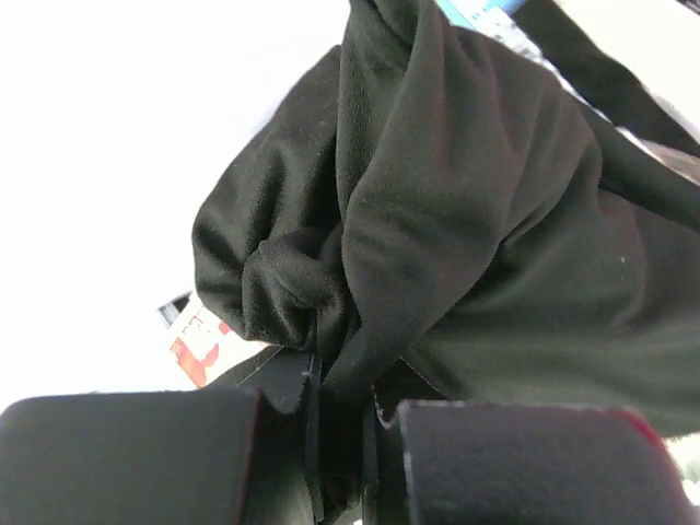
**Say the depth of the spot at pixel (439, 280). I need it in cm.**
Around 10.6 centimeters

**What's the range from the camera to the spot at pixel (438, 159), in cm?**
Around 10.6 centimeters

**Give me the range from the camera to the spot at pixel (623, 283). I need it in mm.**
Around 159 millimeters

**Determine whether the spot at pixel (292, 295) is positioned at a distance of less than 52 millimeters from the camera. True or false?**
False

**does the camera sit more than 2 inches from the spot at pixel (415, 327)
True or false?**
True

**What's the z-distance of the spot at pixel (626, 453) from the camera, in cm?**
Around 3.1 centimeters

